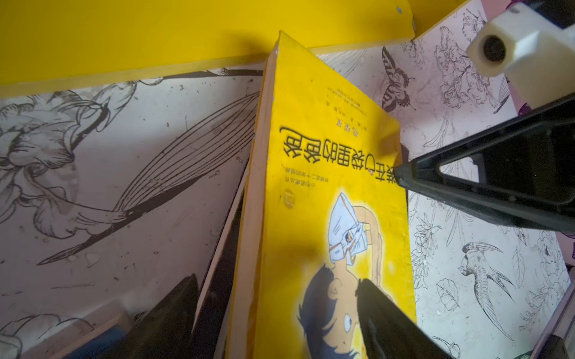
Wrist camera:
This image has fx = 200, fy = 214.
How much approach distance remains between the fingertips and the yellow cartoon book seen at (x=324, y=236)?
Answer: 26 millimeters more.
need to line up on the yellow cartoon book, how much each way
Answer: 28 millimeters to the right and 8 millimeters up should do it.
